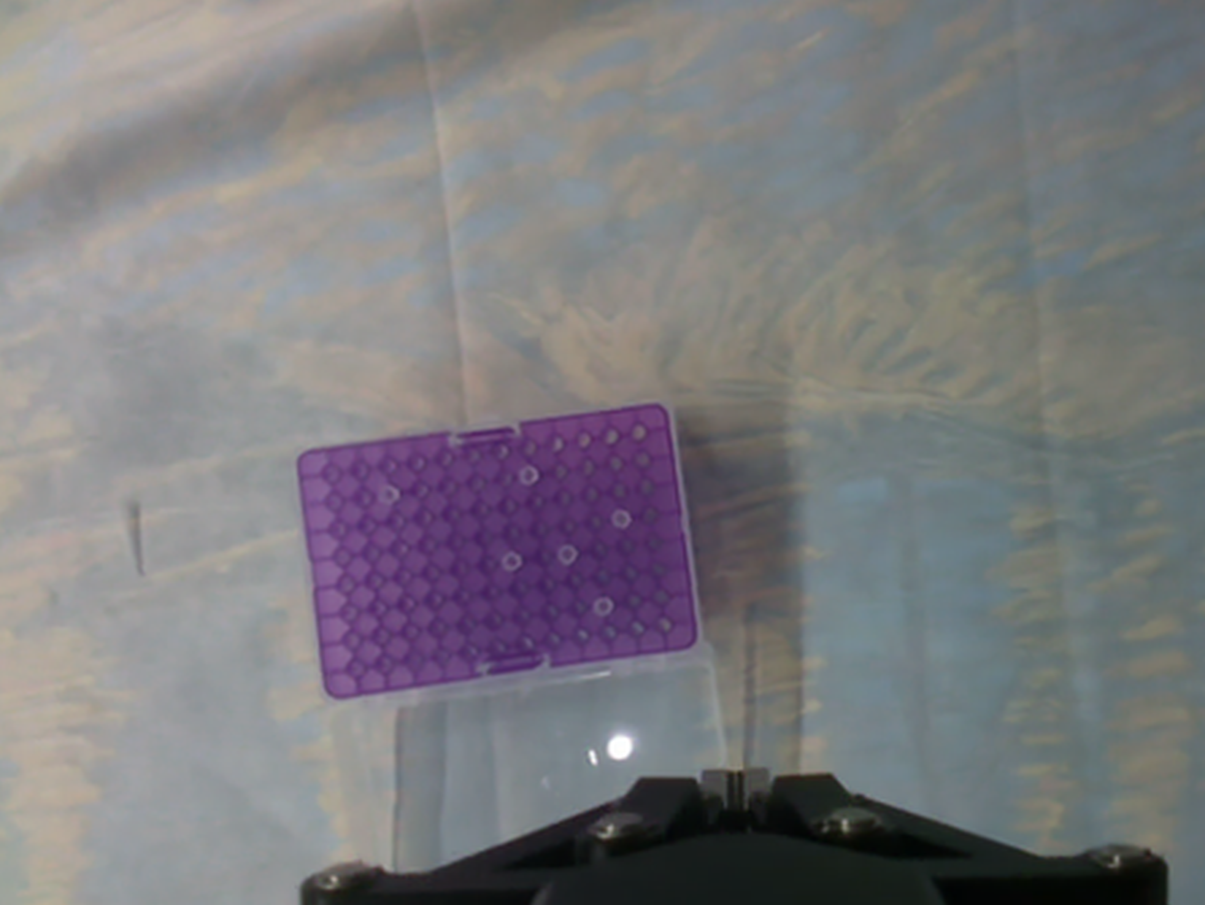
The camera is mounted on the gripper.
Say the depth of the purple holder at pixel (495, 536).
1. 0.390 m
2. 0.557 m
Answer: 1
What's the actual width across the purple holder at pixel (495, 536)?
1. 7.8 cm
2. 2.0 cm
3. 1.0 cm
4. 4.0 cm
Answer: 1
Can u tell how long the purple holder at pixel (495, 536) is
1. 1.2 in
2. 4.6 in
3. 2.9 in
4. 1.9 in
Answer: 2
